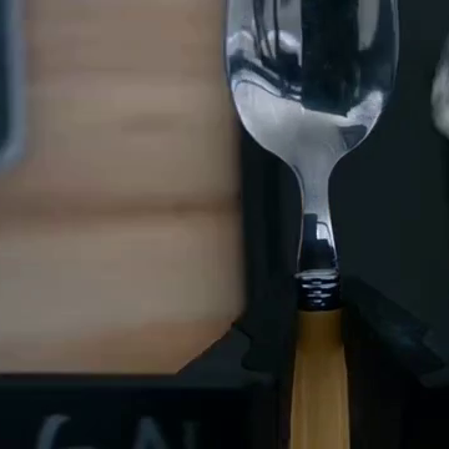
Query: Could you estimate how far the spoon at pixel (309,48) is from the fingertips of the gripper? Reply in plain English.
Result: Distance from the claw tips to the spoon at pixel (309,48) is estimated at 7.3 centimetres.
